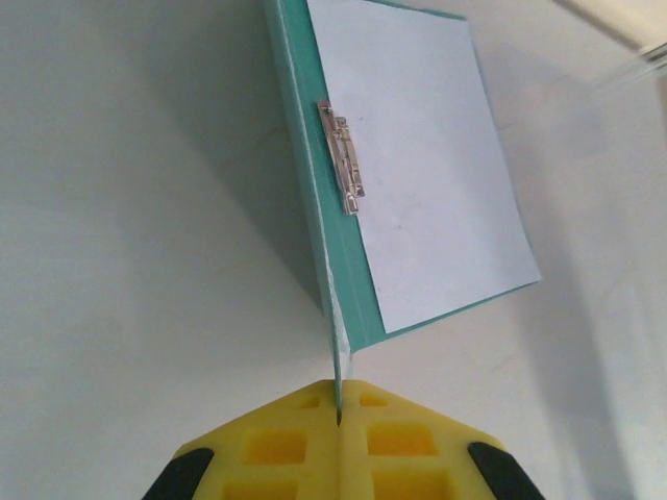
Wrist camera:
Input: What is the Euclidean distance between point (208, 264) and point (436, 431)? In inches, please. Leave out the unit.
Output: 8.9
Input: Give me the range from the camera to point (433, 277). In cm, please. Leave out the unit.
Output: 36.5
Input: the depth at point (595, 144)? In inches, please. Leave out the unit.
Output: 22.0
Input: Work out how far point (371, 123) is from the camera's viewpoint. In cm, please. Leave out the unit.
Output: 36.2
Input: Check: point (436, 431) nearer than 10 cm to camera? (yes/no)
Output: yes
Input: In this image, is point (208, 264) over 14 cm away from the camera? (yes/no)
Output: yes
